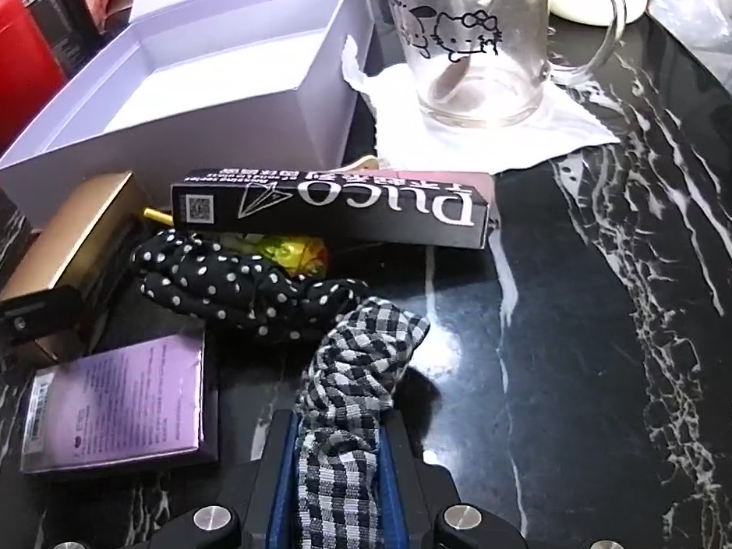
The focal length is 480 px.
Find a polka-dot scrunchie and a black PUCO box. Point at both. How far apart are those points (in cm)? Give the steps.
Polka-dot scrunchie: at (231, 281), depth ~ 16.0 cm
Black PUCO box: at (332, 207), depth ~ 16.7 cm
Offset in the image plane ~ 4.3 cm
Depth offset = 16.7 - 16.0 = 0.7 cm
Total distance = sqrt(offset in the image plane**2 + depth offset**2) = sqrt(4.3**2 + 0.7**2) = 4.4 cm
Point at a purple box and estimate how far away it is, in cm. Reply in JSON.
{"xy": [122, 405], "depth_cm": 16.1}
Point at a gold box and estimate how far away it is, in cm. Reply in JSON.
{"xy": [75, 242], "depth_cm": 19.8}
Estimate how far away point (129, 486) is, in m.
0.158
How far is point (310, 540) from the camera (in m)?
0.086
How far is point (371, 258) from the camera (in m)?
0.196
